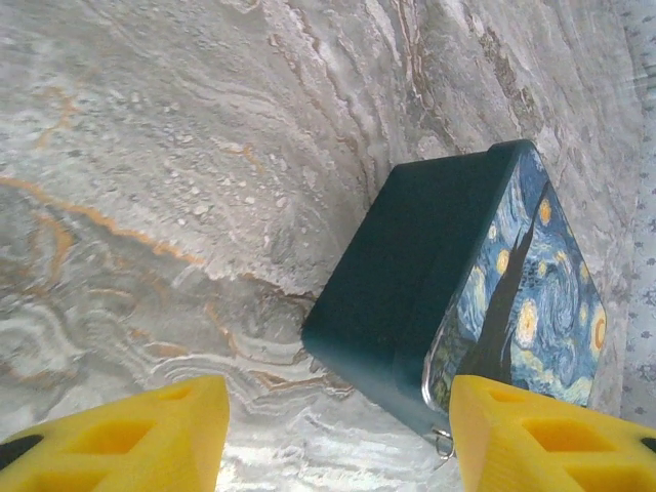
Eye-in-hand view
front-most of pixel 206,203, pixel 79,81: pixel 79,81
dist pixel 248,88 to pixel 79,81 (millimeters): 64
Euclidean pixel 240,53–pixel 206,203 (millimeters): 65
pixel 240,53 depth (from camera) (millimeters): 168
